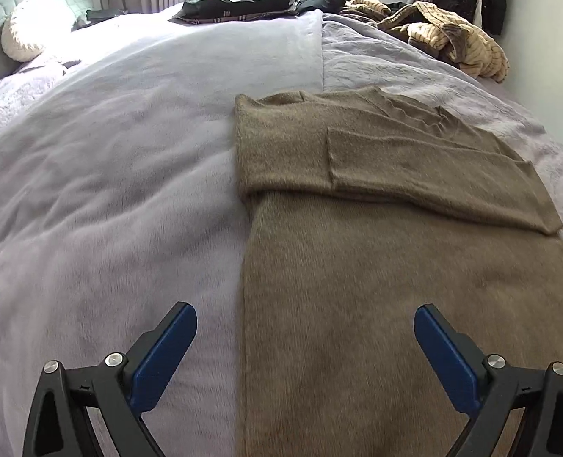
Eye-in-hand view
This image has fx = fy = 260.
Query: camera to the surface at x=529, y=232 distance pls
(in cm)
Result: I'd estimate 20.6 cm.
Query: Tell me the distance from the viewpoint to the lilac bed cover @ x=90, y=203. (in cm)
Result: 18.1 cm or so.
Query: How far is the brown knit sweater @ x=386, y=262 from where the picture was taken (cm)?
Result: Depth: 17.3 cm.
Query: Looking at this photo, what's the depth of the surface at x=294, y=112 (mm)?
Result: It's roughly 263 mm from the lens.
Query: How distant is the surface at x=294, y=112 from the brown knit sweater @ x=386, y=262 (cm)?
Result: They're about 18.5 cm apart.
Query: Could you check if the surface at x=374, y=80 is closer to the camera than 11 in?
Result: No.
